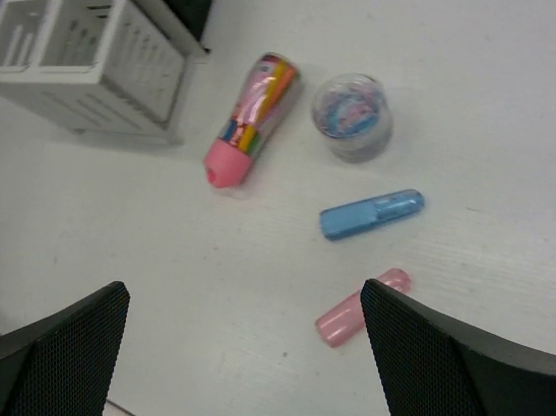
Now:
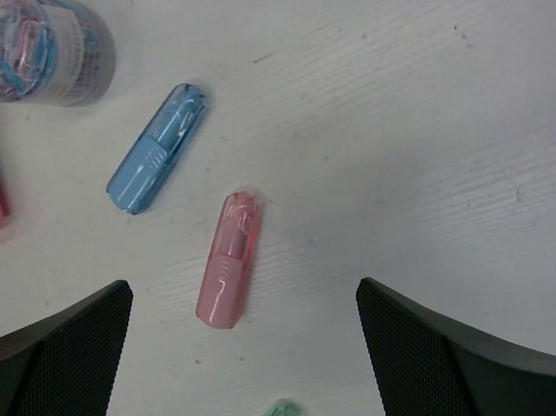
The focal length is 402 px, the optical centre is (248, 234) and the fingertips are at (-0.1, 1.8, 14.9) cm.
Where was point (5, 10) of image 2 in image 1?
[351, 91]
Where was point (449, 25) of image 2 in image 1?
out of view
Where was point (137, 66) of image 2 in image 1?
[394, 163]
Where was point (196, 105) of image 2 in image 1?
[415, 206]
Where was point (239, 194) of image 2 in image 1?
[402, 272]
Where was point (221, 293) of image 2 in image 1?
[340, 317]
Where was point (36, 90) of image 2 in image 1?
[339, 139]
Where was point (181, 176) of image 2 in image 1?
[371, 237]
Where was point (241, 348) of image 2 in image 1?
[322, 366]
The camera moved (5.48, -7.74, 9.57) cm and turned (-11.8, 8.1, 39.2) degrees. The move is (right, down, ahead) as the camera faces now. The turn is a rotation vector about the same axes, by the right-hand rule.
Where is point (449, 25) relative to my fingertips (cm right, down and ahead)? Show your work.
Same point in image 1: out of view, so can't triangulate
Depth ≈ 18.3 cm
Right of the camera ≈ 9.3 cm
Down from the camera ≈ -9.7 cm
Offset = (right, down, depth) - fingertips = (9.3, -9.7, 18.3) - (-0.1, 1.8, 14.9) = (9.4, -11.5, 3.4) cm
Is that point where the fingertips would close? no
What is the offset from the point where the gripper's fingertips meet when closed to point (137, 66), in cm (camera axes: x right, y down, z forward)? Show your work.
Same point in image 1: (394, 163)
Lens distortion: small
Without the rotation = (394, 163) rotated by (11.8, -8.1, -39.2) degrees = (237, 19)
Disparity in x = 237 - 137 = 100 px
Pixels from centre = 237 - 248 = -11 px
Depth = (focal length · move right - pixels from centre · move ahead) / disparity = (402 · 5.48 - (-11) · 9.57) / 100 = (2202.96 - (-105.27)) / 100 = 2308.23 / 100 = 23.1 cm
Right of the camera = (x - centre x) · depth / focal length = (137 - 248) · 23.1 / 402 = -6.4 cm
Down from the camera = (y - centre y) · depth / focal length = (66 - 234) · 23.1 / 402 = -9.7 cm
Offset = (right, down, depth) - fingertips = (-6.4, -9.7, 23.1) - (-0.1, 1.8, 14.9) = (-6.3, -11.5, 8.2) cm
Is that point where the fingertips would close? no
